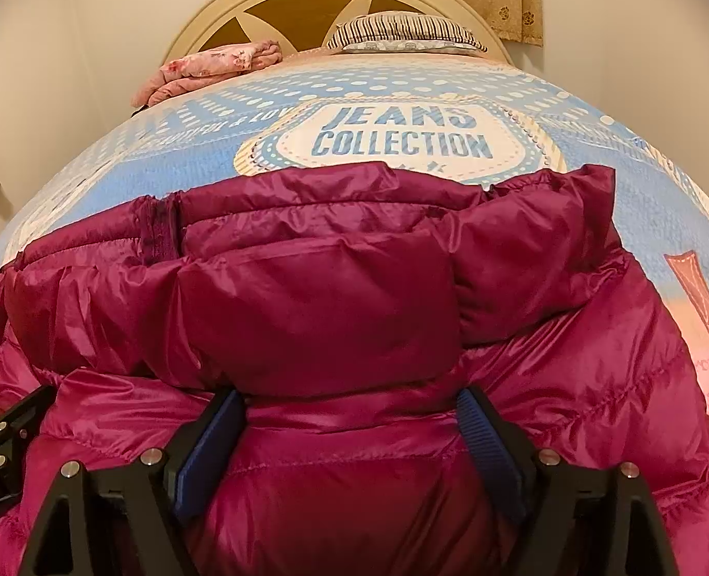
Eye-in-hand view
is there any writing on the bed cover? yes, there is
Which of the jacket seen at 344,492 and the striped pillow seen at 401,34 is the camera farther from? The striped pillow.
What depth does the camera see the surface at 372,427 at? 9.7 centimeters.
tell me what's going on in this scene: a shiny, puffy magenta garment is spread out in front of the camera, with dark gripper fingers with blue pads reaching over it. behind it is a bed with a blue and white printed cover, a pillow and some folded pink fabric near a curved headboard.
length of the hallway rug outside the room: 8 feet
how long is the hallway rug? the hallway rug is 8 feet long.
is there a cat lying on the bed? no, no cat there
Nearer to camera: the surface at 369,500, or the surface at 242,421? The surface at 369,500.
